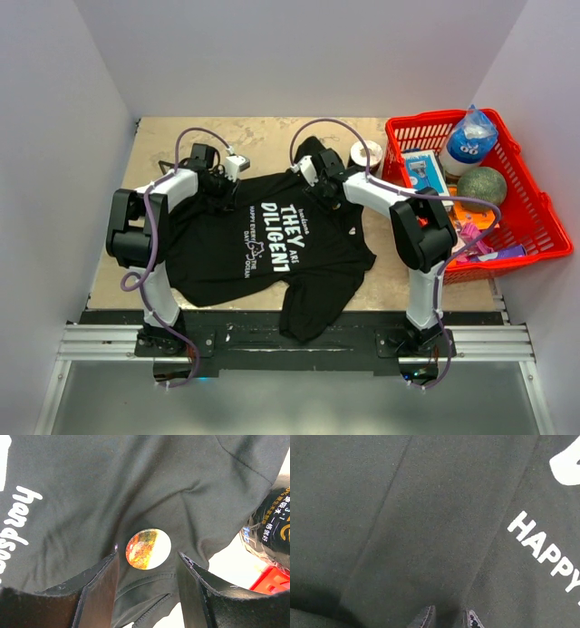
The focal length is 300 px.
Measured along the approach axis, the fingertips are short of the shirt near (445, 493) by 3.6 cm.
